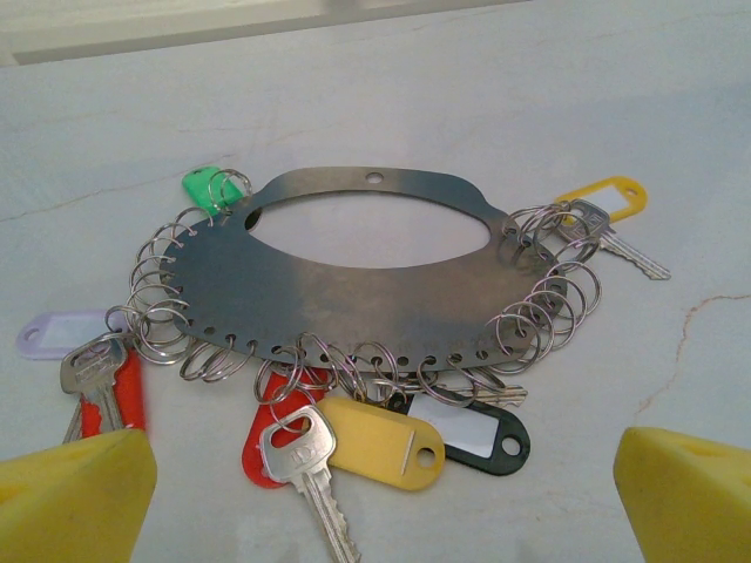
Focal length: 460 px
If a line-scan sensor read this frame column by column starting from the right edge, which would it capture first, the black tag at pixel (481,432) or the silver key at pixel (299,458)? Return JSON. Answer: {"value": "the black tag"}
To set a cup at the far right of the pair in the image, next to which object should it go, the red tag at pixel (123,397) or the yellow tag at pixel (381,442)? Return JSON. Answer: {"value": "the yellow tag"}
Suppose a depth sensor read the black tag at pixel (481,432) as exactly as far away as the green tag at pixel (204,185), and the reading for the green tag at pixel (204,185) was accurate. Was the reading for the black tag at pixel (481,432) too high or too low? Return JSON. Answer: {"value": "too high"}
During a right-to-left gripper sweep in the camera's view, is the green tag at pixel (204,185) reached after or before the gripper's present spot? Return JSON. Answer: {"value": "after"}
To correct an aim that landed on the green tag at pixel (204,185) when the yellow tag at pixel (381,442) was the target, which way in the image should it move, right or left? Return JSON. Answer: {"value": "right"}
Sliding the red tag at pixel (123,397) toward the black tag at pixel (481,432)? Push it right or left, as the camera sees it? Return JSON. Answer: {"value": "right"}
